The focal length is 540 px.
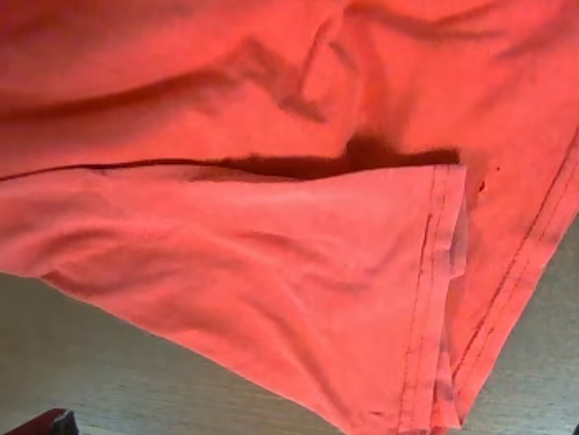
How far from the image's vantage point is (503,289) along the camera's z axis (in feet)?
0.839

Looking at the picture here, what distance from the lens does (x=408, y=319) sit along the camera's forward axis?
0.262m

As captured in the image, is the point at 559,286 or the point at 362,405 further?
the point at 362,405

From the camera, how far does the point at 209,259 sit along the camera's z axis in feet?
0.962

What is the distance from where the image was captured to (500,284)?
257 mm

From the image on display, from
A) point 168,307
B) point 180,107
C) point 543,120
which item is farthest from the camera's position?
point 168,307

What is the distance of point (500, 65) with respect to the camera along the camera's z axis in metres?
0.253

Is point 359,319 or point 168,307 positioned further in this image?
point 168,307

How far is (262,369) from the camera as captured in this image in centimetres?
29.0

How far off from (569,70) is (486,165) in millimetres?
57

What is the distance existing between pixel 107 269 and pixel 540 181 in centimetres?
23.3

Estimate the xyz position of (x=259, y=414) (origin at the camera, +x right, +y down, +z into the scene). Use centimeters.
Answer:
(-1.6, 10.9, 29.6)

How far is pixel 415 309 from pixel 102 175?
0.171 metres

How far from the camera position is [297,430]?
0.290 meters

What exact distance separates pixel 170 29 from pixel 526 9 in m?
0.172

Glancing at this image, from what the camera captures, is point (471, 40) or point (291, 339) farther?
point (291, 339)

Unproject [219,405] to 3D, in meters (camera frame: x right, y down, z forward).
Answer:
(-0.039, 0.106, 0.301)

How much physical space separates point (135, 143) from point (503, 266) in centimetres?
19.3

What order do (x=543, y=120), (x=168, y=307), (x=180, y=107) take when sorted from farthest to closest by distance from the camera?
1. (x=168, y=307)
2. (x=180, y=107)
3. (x=543, y=120)

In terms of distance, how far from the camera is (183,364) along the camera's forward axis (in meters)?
0.306

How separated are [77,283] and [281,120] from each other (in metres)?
0.152

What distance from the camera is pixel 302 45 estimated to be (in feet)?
0.870

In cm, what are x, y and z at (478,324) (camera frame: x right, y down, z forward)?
(9.5, 5.3, 26.1)
